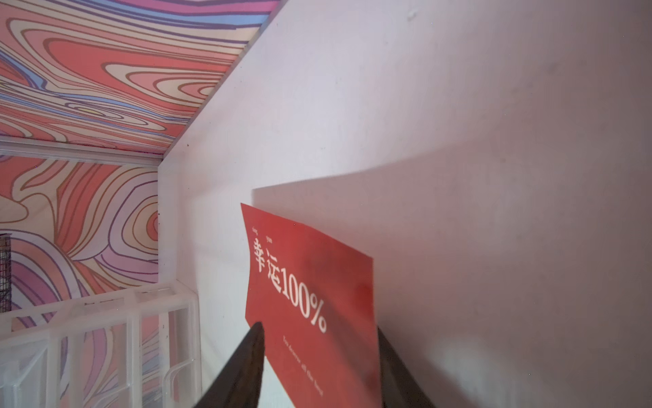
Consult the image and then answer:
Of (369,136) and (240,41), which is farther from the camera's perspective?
(240,41)

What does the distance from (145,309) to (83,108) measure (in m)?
0.362

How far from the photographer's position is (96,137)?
55.0 centimetres

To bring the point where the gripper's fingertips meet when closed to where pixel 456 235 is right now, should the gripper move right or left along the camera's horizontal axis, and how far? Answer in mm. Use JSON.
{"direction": "right", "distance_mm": 47}

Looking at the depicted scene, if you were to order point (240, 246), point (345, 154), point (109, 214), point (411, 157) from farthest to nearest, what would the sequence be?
point (109, 214) → point (240, 246) → point (345, 154) → point (411, 157)

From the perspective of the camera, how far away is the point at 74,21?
0.737 ft

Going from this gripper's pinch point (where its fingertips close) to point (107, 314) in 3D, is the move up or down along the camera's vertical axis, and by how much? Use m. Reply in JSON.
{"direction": "down", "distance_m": 0.073}

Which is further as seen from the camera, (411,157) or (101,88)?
(101,88)

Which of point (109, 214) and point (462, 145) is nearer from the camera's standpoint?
point (462, 145)

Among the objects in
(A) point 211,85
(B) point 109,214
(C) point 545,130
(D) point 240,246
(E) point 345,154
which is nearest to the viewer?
(C) point 545,130

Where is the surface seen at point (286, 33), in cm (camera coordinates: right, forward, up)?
(-1.9, 15.7, 10.9)

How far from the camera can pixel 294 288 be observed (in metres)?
0.117

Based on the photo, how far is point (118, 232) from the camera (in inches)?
25.73

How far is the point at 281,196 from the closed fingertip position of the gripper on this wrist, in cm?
8.7

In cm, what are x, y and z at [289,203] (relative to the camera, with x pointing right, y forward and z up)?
(-1.7, 15.1, 0.0)

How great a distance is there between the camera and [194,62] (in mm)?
281

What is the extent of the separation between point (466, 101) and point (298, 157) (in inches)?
3.61

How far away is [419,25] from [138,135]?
0.643m

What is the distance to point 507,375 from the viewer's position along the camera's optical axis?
0.066 m

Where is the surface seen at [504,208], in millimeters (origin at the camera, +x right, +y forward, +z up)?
(56, 67, -1)

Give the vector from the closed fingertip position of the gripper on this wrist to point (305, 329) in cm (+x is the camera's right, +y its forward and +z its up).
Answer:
(-0.5, 1.3, -0.5)

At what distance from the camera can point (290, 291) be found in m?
0.121

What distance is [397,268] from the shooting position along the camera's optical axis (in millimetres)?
93

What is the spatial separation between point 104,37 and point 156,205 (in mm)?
568

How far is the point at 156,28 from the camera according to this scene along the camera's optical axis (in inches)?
9.08

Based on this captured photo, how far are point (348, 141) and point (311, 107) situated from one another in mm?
38

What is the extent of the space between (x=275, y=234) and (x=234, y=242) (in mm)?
103
